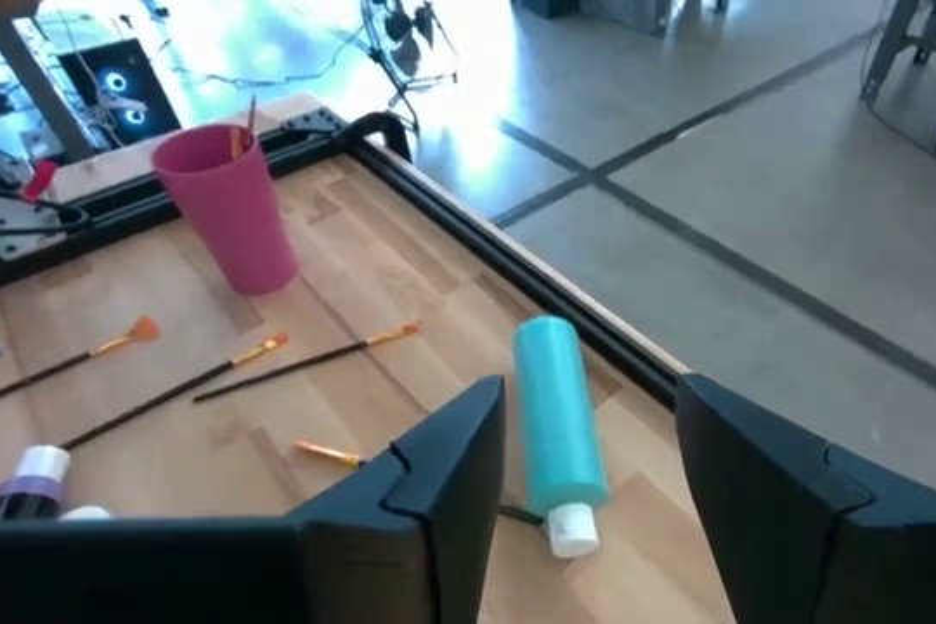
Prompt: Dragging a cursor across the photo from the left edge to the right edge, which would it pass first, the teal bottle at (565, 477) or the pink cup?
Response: the pink cup

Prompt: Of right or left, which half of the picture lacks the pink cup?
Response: right

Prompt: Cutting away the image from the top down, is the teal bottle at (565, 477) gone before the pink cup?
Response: no

